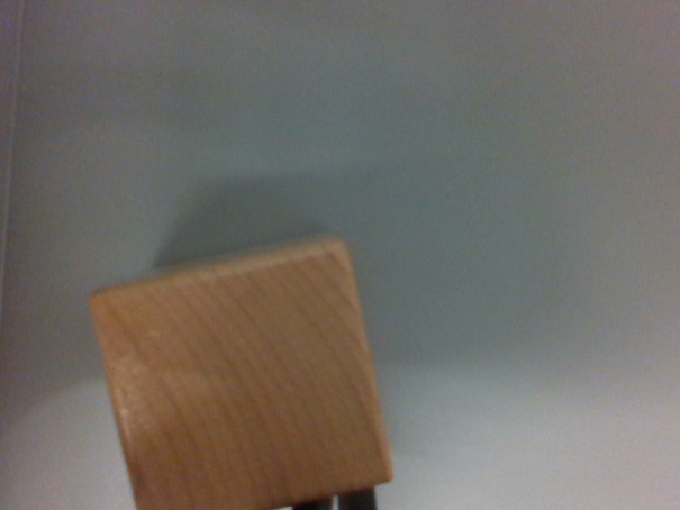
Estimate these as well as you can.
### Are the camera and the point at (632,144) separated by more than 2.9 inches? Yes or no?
yes

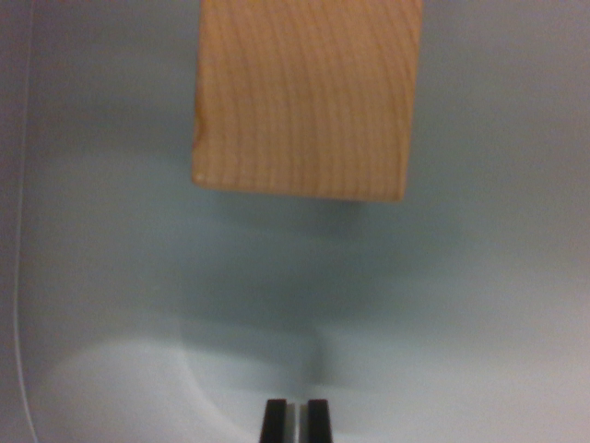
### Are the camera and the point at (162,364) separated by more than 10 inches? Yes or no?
no

